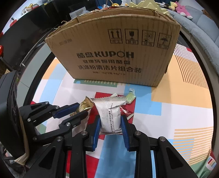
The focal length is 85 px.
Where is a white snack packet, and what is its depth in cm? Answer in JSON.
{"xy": [110, 116], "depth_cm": 10.7}
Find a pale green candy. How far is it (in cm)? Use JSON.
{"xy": [130, 97], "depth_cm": 17.2}
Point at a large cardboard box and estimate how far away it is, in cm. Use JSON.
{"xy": [116, 54], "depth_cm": 12.0}
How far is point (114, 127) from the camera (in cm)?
11.0
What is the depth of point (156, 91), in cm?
17.6
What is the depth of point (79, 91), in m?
0.216
